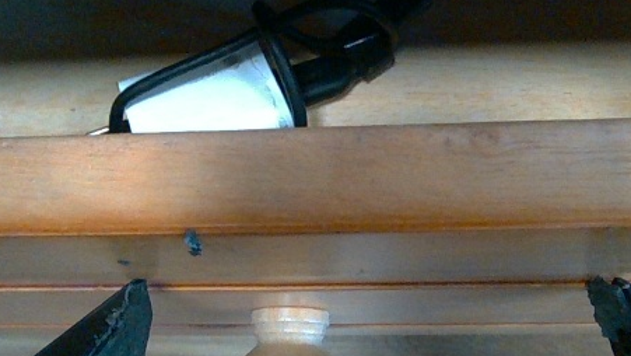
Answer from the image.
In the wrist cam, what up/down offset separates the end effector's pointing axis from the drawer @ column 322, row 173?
2.8 cm up
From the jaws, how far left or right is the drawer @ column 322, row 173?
0.8 cm left
